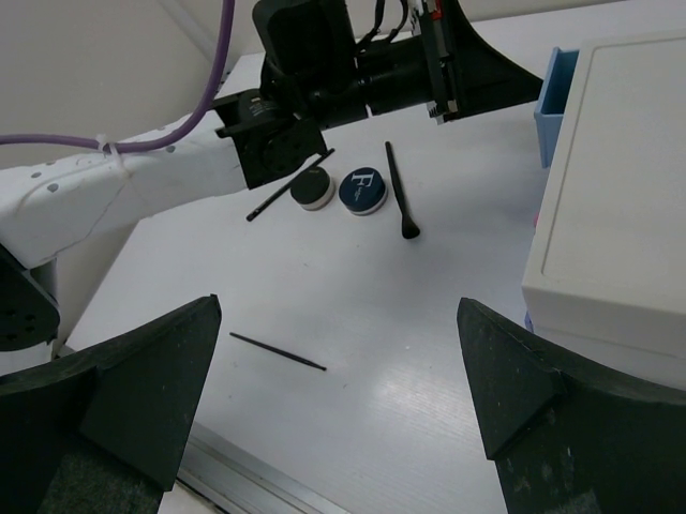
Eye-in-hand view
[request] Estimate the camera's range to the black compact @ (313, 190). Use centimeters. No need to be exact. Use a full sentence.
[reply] Relative to the camera, the black compact @ (313, 190) sits at a depth of 61 cm.
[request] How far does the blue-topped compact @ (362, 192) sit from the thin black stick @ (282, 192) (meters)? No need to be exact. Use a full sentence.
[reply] The distance of the thin black stick @ (282, 192) from the blue-topped compact @ (362, 192) is about 0.16 m.
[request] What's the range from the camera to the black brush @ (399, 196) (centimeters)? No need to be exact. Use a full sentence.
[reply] In this image, the depth of the black brush @ (399, 196) is roughly 55 cm.
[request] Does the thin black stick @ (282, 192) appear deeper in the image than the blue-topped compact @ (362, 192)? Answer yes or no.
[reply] Yes
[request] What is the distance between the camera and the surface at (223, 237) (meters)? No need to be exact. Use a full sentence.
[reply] In camera coordinates, the surface at (223, 237) has a depth of 0.68 m.
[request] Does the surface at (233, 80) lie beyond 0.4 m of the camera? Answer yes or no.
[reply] Yes
